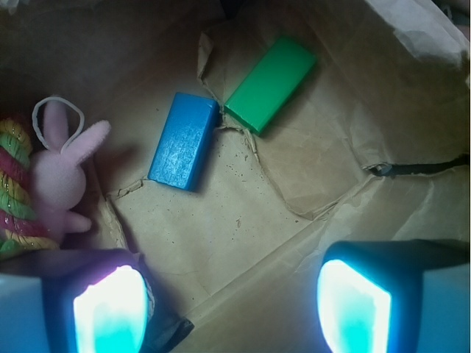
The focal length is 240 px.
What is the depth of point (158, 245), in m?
0.166
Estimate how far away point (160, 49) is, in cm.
18.3
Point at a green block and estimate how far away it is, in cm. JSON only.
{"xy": [266, 90], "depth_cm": 15.8}
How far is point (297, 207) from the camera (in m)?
0.162
